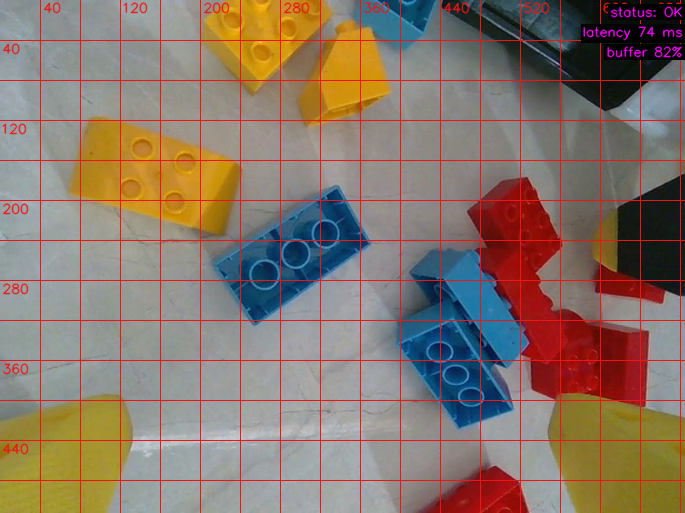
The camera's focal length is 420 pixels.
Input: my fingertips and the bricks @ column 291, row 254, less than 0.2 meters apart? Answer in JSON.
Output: {"result": true}
